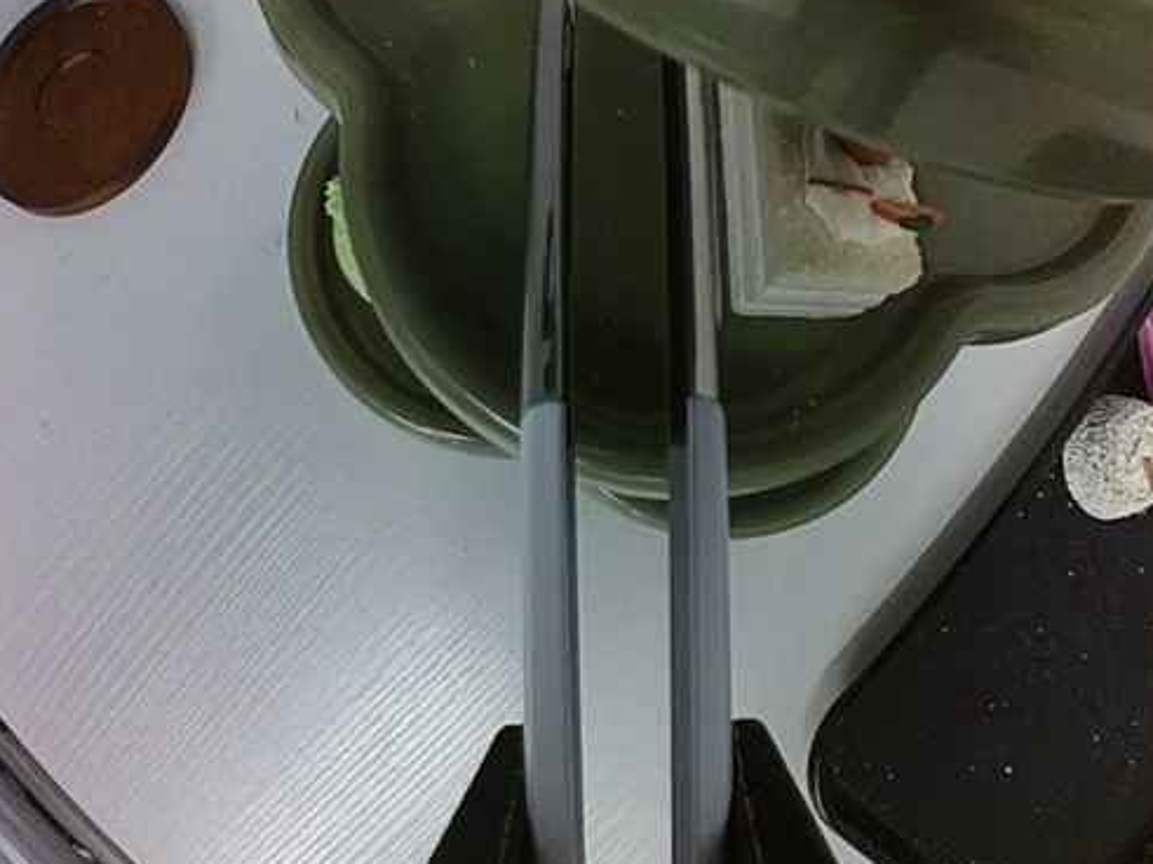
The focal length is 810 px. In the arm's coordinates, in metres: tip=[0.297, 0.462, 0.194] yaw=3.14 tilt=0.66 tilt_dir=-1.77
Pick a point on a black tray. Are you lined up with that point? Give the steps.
Black tray: at (1048, 750)
Spot straight below the gripper: (557, 595)
Offset right in the image ≈ 0.213 m
Offset up in the image ≈ -0.090 m
Image right, in the arm's axes = (cos(yaw), sin(yaw)) = (cos(3.14), sin(3.14)) = (-1.000, 0.002)
Image up, in the arm's axes = (-sin(yaw), cos(yaw)) = (-0.002, -1.000)
Move = offset right · image right + offset up · image up = 0.213 · (-1.000, 0.002) + (-0.090) · (-0.002, -1.000) = (-0.213, 0.090) m
New position = tip + move = (0.297, 0.462) + (-0.213, 0.090) = (0.084, 0.552) m
Length of the move = √((-0.213)² + 0.090²) = 0.231 m
Lined up (within 0.02 m)? 0.231 ≥ 0.02, so no
